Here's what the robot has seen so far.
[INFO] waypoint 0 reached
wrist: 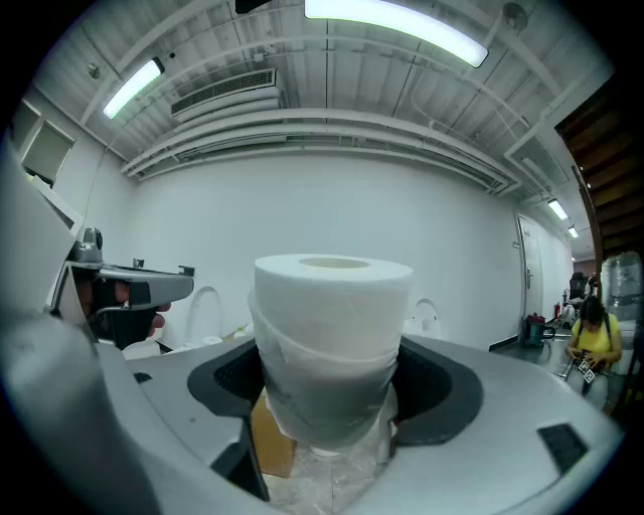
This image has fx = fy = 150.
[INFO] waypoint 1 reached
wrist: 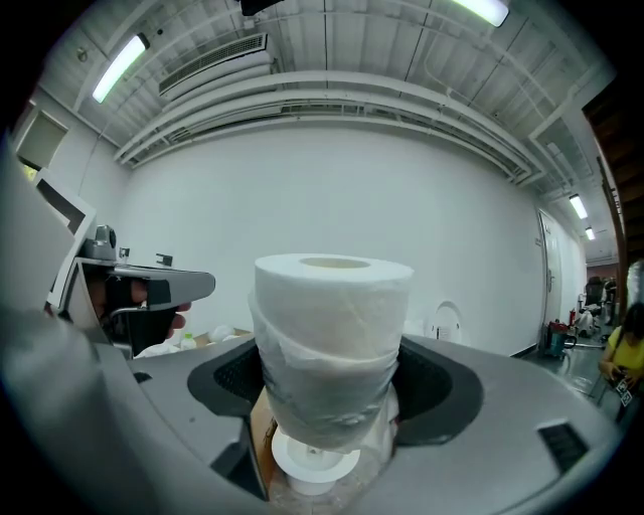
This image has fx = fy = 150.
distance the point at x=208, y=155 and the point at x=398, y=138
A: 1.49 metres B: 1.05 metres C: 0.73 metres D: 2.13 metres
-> D
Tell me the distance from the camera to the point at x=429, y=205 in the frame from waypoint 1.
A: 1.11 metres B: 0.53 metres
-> A
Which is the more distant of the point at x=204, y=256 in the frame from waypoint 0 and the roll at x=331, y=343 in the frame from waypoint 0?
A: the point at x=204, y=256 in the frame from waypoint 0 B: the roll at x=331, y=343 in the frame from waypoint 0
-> A
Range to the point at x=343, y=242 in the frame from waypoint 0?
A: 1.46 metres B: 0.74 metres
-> A
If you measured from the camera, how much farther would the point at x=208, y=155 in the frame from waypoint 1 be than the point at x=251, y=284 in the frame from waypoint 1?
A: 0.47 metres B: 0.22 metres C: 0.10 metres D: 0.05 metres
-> B
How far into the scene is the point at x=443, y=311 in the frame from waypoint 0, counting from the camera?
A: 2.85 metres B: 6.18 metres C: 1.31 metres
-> C
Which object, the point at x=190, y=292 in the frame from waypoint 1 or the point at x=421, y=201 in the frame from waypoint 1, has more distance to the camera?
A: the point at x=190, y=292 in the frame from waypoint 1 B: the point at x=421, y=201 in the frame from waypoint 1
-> B
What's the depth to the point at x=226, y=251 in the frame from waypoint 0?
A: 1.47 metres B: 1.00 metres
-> A
